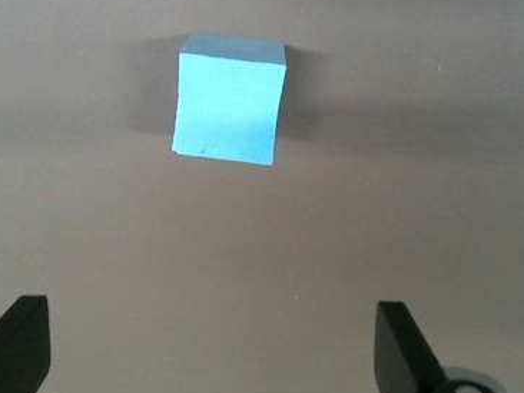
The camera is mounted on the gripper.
(1) How much should the hand move in the plane normal to the approach direction to point right at the blue block, in cm? A rough figure will do.
Solution: right: 0 cm, up: 7 cm
(2) From this vantage point, how far off is the blue block, in cm? A rough figure will do.
Solution: approximately 30 cm
